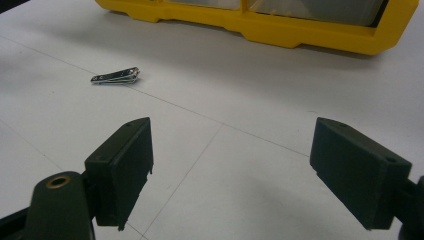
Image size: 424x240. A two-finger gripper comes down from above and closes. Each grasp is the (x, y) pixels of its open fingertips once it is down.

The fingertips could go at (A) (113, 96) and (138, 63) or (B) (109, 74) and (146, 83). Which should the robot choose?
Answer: A

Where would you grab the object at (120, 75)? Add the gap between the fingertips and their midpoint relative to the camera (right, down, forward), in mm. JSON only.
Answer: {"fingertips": [[111, 96], [129, 64]], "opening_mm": 49, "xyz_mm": [-92, -41, 220]}

